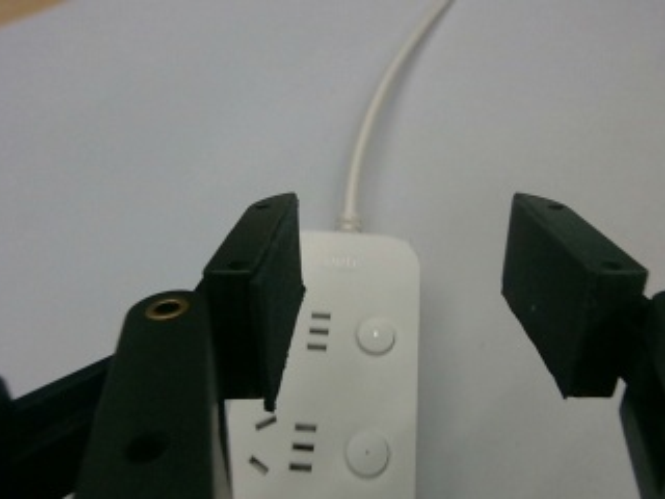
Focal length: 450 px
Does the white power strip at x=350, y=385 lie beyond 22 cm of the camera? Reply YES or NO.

NO

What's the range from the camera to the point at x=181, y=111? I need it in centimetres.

approximately 29.5 cm

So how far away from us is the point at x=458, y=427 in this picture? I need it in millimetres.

approximately 182 mm

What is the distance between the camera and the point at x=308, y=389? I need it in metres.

approximately 0.166 m

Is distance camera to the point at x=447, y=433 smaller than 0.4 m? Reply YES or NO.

YES

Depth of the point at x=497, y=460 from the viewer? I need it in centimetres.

approximately 17.3 cm

